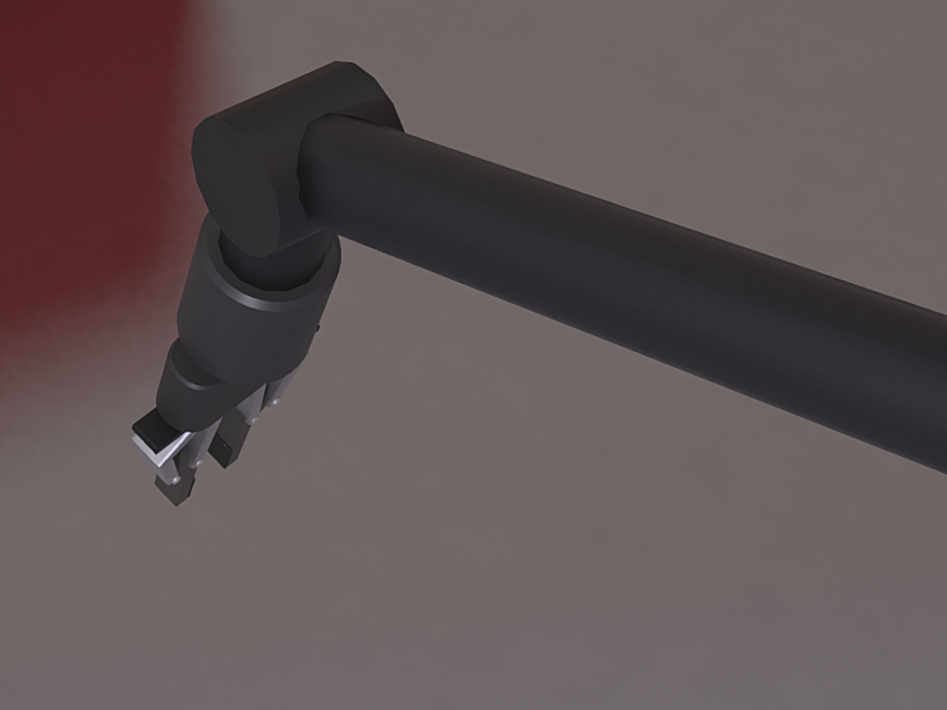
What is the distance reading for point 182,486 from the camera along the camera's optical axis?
123.3 cm

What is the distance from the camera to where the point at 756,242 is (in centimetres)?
271.6

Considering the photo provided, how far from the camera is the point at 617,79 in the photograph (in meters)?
2.94

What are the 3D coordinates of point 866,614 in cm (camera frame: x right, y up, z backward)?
(36.3, -24.0, -230.0)

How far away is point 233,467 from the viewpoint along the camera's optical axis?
7.955 feet

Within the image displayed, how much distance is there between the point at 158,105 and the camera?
9.445 feet

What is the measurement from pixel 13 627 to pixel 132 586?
0.12 metres

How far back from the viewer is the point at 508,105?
289.8 centimetres

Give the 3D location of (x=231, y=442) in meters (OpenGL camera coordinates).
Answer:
(-0.121, -0.044, -1.250)

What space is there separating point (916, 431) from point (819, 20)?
235.1cm

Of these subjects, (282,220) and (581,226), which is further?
(282,220)

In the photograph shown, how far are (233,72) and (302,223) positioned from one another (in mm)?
1978

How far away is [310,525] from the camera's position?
236.8 centimetres

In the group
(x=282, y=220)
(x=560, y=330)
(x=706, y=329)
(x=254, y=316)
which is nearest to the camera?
(x=706, y=329)

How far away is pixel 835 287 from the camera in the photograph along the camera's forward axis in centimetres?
80.0

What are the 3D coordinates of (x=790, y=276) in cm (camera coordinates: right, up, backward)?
(10.3, 2.5, -81.1)

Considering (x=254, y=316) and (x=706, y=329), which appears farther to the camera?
(x=254, y=316)

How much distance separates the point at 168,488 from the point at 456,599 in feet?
3.52

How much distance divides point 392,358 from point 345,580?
317 mm

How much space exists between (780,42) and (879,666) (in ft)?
3.30

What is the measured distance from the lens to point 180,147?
281.8cm

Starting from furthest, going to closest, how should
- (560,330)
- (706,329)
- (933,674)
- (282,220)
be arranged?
(560,330) > (933,674) > (282,220) > (706,329)

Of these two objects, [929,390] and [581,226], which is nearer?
[929,390]
